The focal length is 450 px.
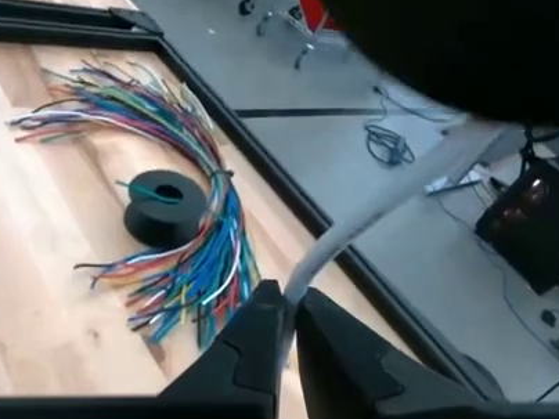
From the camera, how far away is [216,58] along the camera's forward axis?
101.51 inches

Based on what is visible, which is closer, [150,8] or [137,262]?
[137,262]

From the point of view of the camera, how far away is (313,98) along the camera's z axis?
2747 millimetres

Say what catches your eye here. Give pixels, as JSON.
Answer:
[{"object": "white cord", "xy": [383, 202]}]

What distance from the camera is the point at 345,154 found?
239.1 cm

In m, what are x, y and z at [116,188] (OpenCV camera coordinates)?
(-0.151, -0.019, 0.406)

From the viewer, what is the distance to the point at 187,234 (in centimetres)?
37.9

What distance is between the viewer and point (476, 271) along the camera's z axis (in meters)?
2.110

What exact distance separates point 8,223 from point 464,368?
40.7 cm

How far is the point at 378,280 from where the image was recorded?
1.482 ft

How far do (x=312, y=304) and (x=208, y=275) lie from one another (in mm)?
277

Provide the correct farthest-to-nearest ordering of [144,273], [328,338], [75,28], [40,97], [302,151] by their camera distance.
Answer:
[302,151]
[75,28]
[40,97]
[144,273]
[328,338]

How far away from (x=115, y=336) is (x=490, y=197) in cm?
286.3

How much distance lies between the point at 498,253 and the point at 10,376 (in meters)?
2.431

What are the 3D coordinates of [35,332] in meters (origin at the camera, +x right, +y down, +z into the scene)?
(-0.161, 0.081, 0.279)

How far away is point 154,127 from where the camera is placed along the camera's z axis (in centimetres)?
48.2

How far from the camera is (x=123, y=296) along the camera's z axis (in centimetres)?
32.8

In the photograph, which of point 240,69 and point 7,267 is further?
point 240,69
